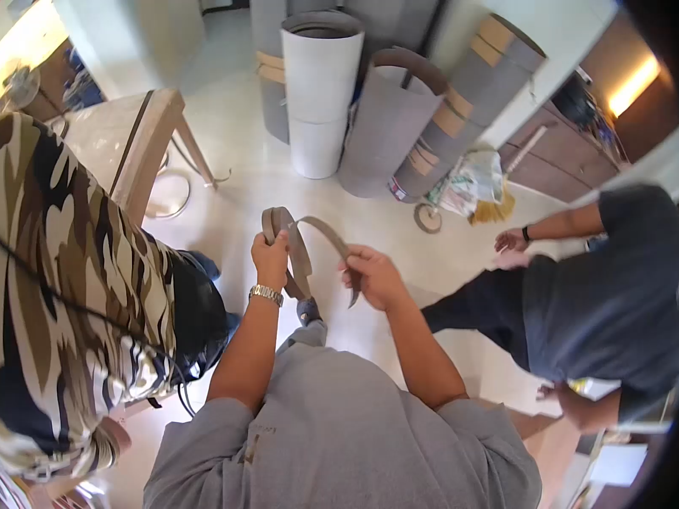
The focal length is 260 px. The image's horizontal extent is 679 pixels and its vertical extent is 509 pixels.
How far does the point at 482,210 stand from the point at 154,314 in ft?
6.618

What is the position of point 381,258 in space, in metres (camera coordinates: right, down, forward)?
(0.073, 0.007, 0.450)

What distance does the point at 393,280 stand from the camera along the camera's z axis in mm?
432

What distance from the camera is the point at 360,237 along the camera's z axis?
4.701 ft

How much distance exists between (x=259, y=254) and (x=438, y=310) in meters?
0.783

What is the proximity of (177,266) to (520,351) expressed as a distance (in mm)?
906

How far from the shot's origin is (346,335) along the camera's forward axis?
51.07 inches

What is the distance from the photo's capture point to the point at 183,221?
1357 millimetres

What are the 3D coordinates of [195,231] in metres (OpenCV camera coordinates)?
(-0.826, -0.137, 1.345)

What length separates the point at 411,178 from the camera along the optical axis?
1401 mm

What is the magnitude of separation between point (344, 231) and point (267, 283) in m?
1.028

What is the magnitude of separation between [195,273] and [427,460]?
50.4 centimetres

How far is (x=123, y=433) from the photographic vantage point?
251 mm

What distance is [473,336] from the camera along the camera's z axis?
61.04 inches

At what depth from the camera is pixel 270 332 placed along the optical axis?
0.424 meters

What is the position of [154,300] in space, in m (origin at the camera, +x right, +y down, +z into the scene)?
(-0.292, 0.075, 0.336)

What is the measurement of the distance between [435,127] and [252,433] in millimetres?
1155

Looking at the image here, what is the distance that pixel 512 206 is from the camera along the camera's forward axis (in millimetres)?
1652
